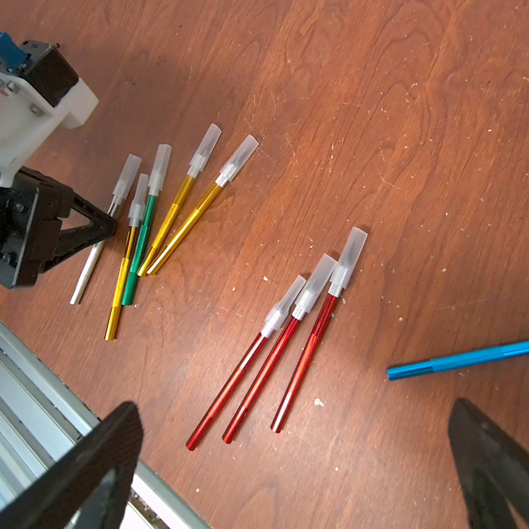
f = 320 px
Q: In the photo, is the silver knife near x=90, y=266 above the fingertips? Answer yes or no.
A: Yes.
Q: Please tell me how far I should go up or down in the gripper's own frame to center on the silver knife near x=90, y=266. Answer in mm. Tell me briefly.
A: Move 67 millimeters down.
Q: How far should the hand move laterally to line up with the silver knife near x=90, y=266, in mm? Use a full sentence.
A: The arm's lateral step to align the jaws with the silver knife near x=90, y=266 is 191 millimeters left.
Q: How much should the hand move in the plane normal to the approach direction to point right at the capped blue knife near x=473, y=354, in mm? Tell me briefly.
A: Go 103 millimeters right and 55 millimeters down.
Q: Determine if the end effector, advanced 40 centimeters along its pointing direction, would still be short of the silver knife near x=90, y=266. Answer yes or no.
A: No.
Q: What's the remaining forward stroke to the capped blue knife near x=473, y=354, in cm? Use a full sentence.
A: The axial distance from the jaws to the capped blue knife near x=473, y=354 is 7.9 centimeters.
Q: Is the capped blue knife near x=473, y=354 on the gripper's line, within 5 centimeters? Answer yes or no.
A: No.
